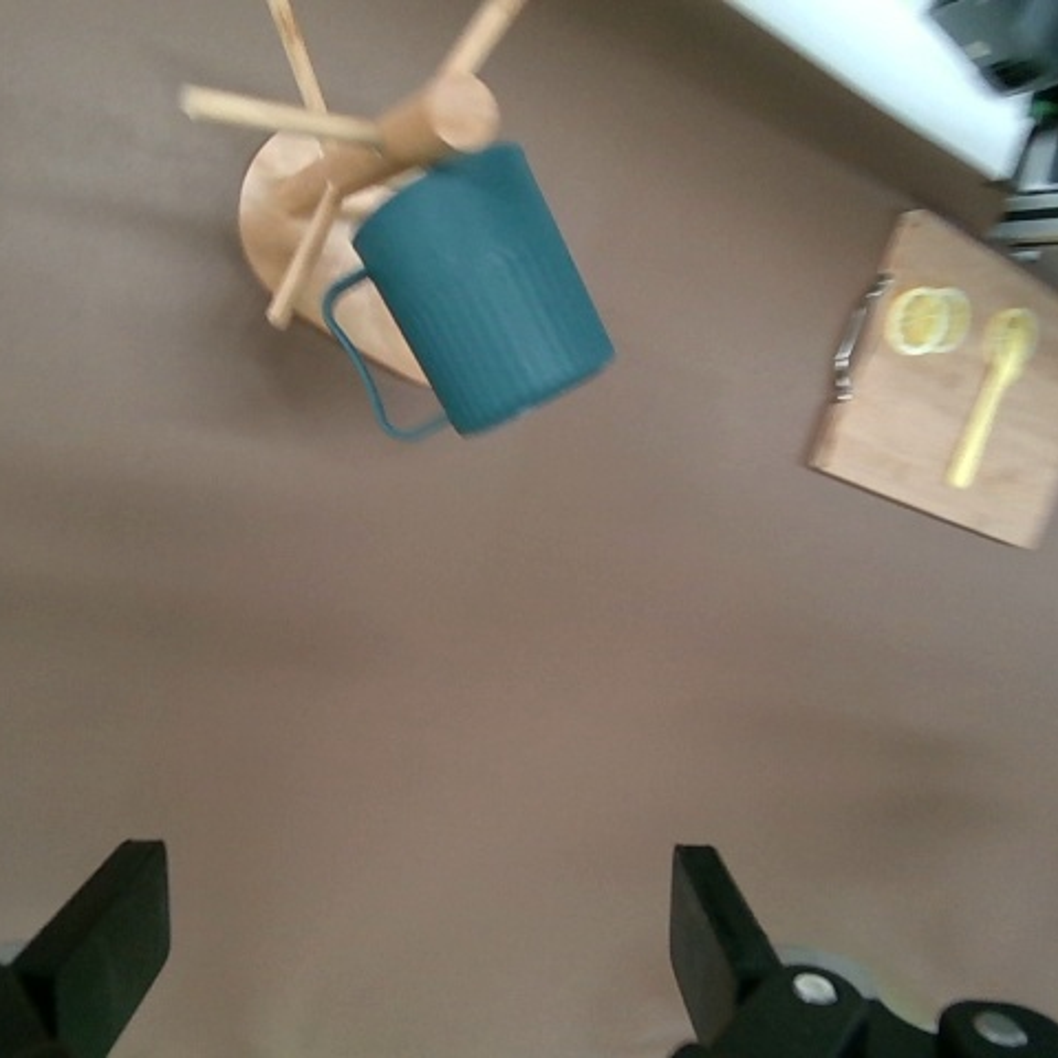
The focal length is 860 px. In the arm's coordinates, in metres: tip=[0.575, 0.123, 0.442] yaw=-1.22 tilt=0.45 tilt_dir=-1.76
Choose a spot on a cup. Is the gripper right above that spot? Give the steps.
Cup: pixel (463, 254)
Where the gripper would land: (197, 442)
Gap right in the image ≈ 0.080 m
Gap up in the image ≈ 0.112 m
Image right, in the arm's axes = (cos(yaw), sin(yaw)) = (cos(-1.22), sin(-1.22)) = (0.344, -0.939)
Image up, in the arm's axes = (-sin(yaw), cos(yaw)) = (0.939, 0.344)
Move = gap right * image right + gap up * image up = 0.080 * (0.344, -0.939) + 0.112 * (0.939, 0.344) = (0.133, -0.037) m
Target = tip + move = (0.575, 0.123) + (0.133, -0.037) = (0.708, 0.086) m
Length of the move = sqrt(0.133^2 + (-0.037)^2) = 0.138 m
Lined up (within 0.02 m)? 0.138 >= 0.02, so no
